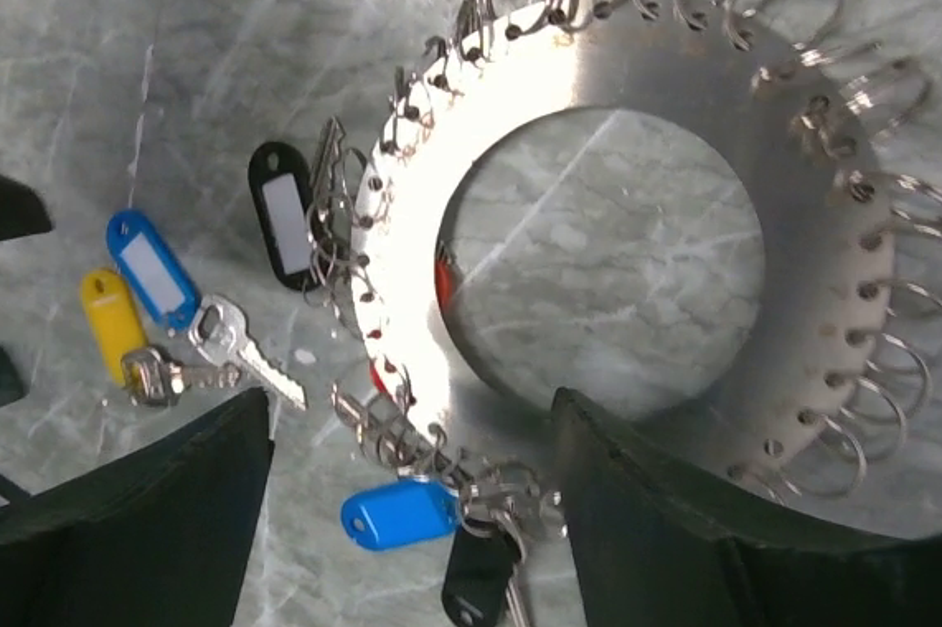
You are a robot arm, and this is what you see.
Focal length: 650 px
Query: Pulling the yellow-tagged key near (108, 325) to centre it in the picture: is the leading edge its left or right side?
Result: right
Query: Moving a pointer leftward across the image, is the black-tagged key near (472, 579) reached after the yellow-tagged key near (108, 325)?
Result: no
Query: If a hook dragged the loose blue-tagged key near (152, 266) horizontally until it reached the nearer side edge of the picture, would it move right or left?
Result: left
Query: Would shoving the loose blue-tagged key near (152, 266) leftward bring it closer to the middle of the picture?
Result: no
